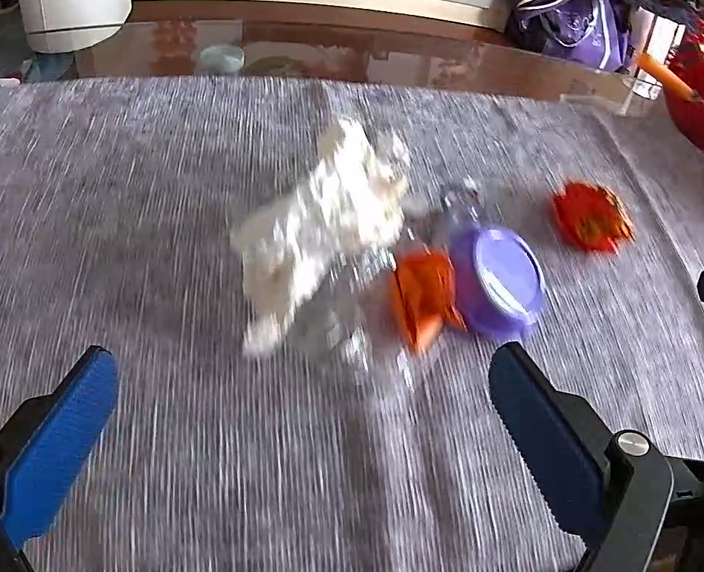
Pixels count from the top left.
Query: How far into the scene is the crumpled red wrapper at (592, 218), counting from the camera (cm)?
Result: The depth is 30.9 cm.
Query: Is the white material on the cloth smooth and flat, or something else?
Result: Crumpled
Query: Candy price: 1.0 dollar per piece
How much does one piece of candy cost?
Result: 1.0 dollar
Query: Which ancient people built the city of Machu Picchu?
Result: The Inca built Machu Picchu.
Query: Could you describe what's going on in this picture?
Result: A gripper with two blue-padded fingers is reaching over a table with a grey textured cloth. Crumpled white and clear material, shiny orange-red pieces and a round purple object are scattered in front of it. Behind them, a glossy table edge and a purple bag can be seen.
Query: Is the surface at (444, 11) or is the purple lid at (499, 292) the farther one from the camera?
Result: Probably the surface at (444, 11).
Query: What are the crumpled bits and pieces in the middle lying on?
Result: They are lying on a grey cloth spread over the table.
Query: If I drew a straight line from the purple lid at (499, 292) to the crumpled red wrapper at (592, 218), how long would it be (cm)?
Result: I get 11.9 cm.
